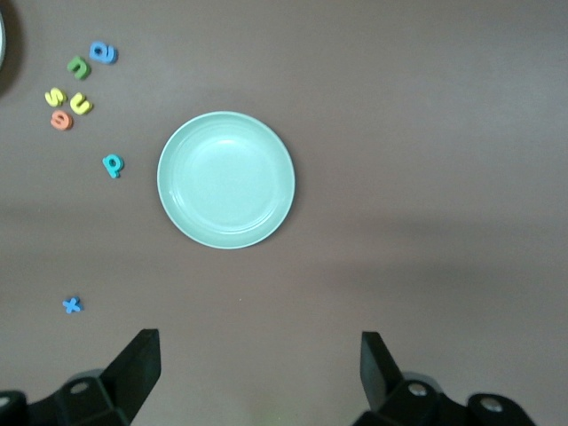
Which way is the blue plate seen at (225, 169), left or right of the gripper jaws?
From what I can see, left.

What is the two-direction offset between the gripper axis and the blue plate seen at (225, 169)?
Move 7.5cm left and 8.6cm up.

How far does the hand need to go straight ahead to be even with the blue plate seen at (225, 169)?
Looks like 35.7cm.

